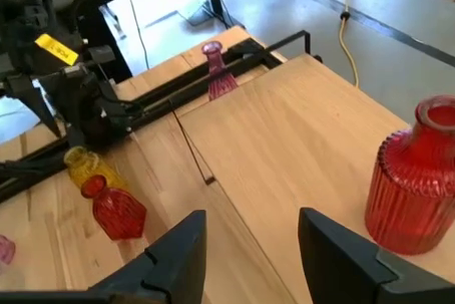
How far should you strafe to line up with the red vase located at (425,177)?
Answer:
right: 11.1 cm
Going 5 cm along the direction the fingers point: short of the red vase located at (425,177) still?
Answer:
yes
